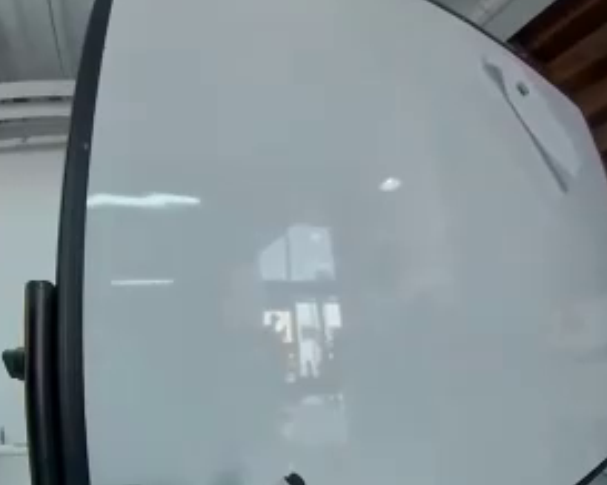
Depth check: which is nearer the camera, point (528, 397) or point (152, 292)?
point (152, 292)
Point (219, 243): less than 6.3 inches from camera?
no
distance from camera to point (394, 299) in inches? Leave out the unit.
13.0
